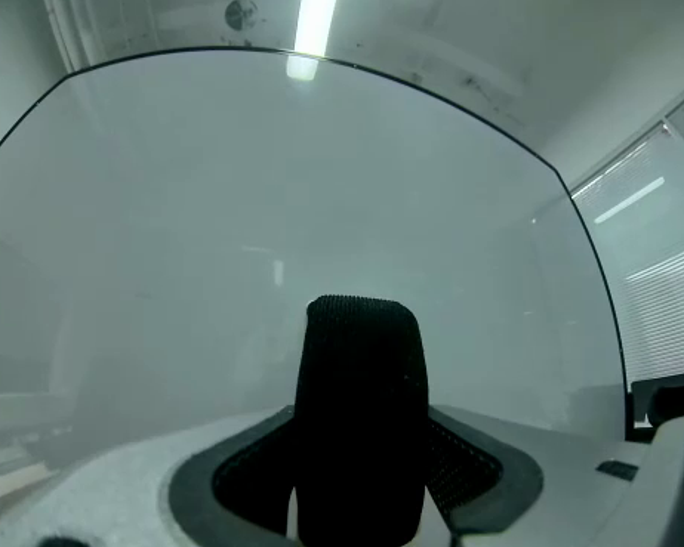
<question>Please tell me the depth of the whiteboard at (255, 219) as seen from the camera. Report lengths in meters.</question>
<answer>0.142</answer>
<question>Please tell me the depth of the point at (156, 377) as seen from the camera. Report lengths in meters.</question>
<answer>0.090</answer>
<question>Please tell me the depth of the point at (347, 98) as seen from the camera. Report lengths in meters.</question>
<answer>0.243</answer>
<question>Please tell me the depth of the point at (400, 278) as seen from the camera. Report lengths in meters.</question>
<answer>0.150</answer>
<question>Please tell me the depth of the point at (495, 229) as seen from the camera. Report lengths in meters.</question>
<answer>0.208</answer>
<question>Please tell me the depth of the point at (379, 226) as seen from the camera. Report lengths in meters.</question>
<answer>0.165</answer>
